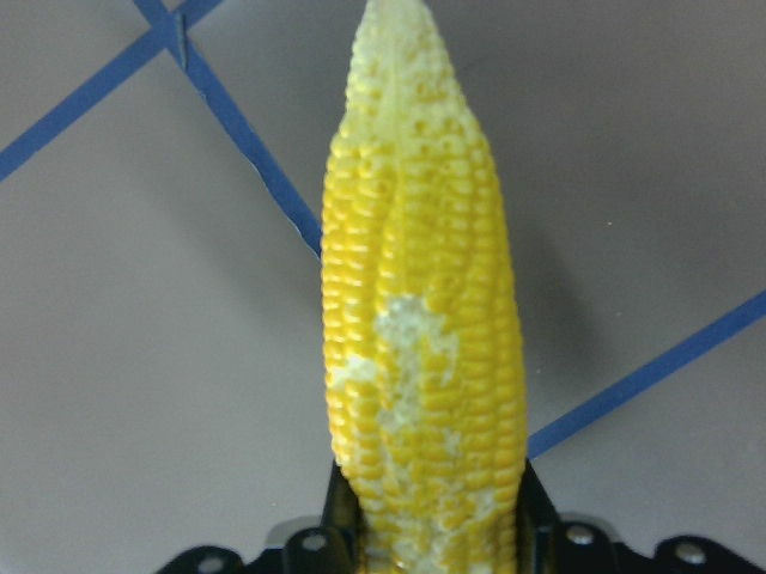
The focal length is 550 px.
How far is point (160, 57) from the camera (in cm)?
23.7
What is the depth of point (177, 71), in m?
0.237
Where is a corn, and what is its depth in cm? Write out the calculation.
Location: (424, 337)
Opposite edges: (322, 291), (512, 283)
Size in the image = √((512 - 322)² + (291 - 283)²) = 190 px
Actual size ≈ 4.1 cm
Depth = focal length · actual size / size in the image = 550 · 4.1 / 190 = 11.9 cm
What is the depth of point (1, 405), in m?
0.266
